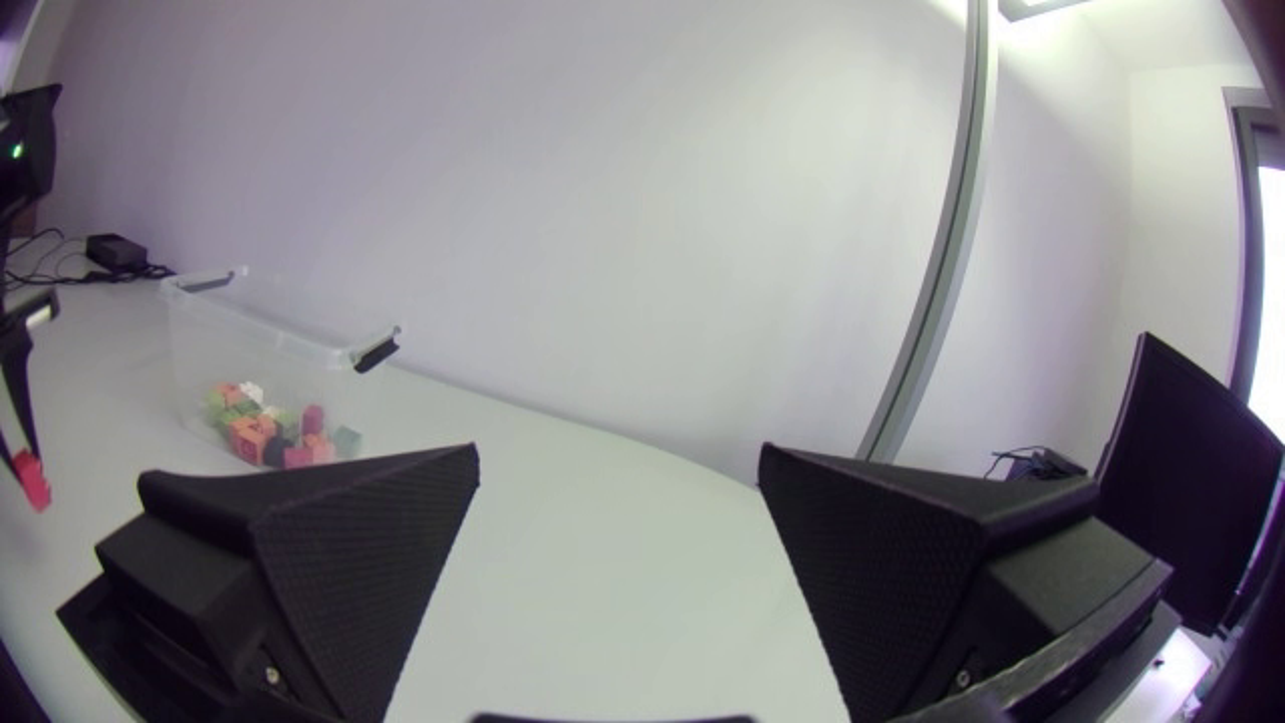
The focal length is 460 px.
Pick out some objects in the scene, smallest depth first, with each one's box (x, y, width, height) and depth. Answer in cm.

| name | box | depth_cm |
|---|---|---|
| clear plastic bin | [159, 267, 241, 201] | 33.9 |
| small colored block | [275, 412, 26, 30] | 35.9 |
| small colored block | [231, 428, 36, 38] | 36.4 |
| small colored block | [263, 436, 26, 32] | 36.6 |
| small colored block | [283, 448, 30, 22] | 37.1 |
| small colored block | [331, 426, 30, 34] | 45.9 |

